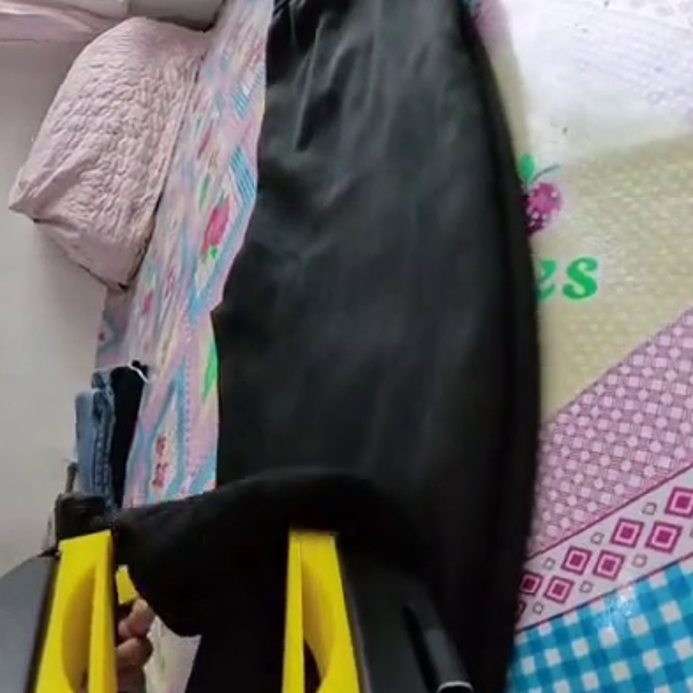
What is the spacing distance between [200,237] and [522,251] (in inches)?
28.60

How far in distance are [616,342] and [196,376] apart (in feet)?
1.786

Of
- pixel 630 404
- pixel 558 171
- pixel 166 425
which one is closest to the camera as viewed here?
pixel 630 404

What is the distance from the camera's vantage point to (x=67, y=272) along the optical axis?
6.527 ft

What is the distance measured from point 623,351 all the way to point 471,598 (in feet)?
0.303

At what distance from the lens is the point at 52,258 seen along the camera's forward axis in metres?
1.952

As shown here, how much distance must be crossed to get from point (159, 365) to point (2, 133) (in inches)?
67.55

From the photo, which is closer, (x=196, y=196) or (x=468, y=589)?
(x=468, y=589)

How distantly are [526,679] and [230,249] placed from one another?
57.9cm

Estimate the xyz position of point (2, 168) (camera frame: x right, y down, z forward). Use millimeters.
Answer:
(-1340, -890, 1828)

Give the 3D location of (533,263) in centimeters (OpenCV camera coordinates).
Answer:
(7.1, -3.5, 19.5)

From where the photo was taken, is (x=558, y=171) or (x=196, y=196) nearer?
(x=558, y=171)

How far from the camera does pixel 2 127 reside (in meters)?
1.809

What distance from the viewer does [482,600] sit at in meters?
0.150

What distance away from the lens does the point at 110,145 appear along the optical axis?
5.344ft

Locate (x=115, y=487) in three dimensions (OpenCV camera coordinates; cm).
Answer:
(-51.2, 29.4, 100.1)

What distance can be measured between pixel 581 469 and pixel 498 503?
1.17 inches

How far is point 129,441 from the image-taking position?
1.020 meters

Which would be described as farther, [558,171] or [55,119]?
[55,119]

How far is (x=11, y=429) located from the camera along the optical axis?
1878mm

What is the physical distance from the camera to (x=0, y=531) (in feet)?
6.027

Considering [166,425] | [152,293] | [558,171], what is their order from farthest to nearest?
[152,293], [166,425], [558,171]

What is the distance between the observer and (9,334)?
1878 mm
